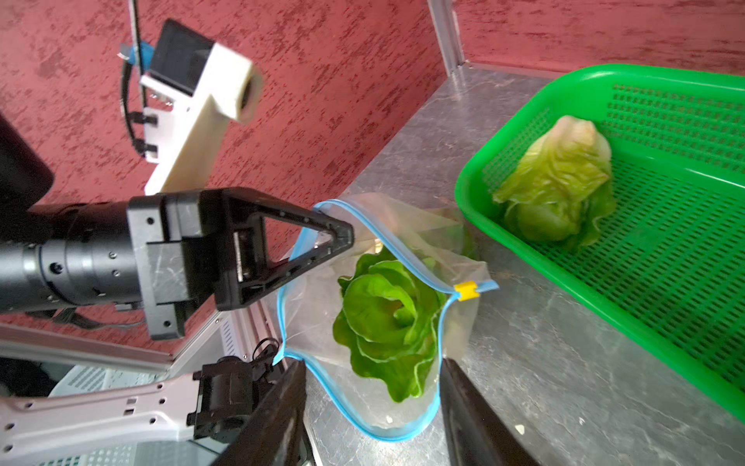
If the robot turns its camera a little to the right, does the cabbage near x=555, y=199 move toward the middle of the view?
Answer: yes
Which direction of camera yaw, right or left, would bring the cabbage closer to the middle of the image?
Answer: right
